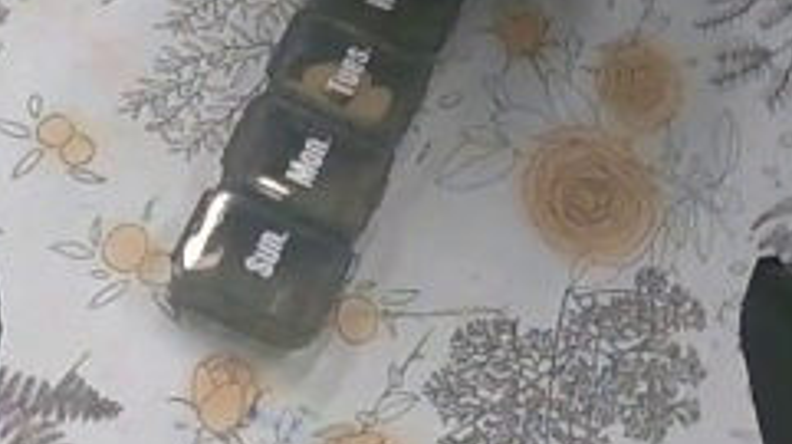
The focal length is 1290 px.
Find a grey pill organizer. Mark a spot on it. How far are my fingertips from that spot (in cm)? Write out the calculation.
Where the fingertips would meet: at (369, 289), depth ≈ 14.9 cm
Grey pill organizer: at (264, 254), depth ≈ 30.7 cm
Forward = object depth − fingertip depth = 30.7 − 14.9 = 15.8 cm
Right of the fingertips ≈ -2.6 cm
Down from the fingertips ≈ 1.1 cm
Distance = √(forward² + right² + down²) = √(15.8² + (-2.6)² + 1.1²) = 16.1 cm
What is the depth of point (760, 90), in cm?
39.0
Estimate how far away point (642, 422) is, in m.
0.34
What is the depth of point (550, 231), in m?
0.35
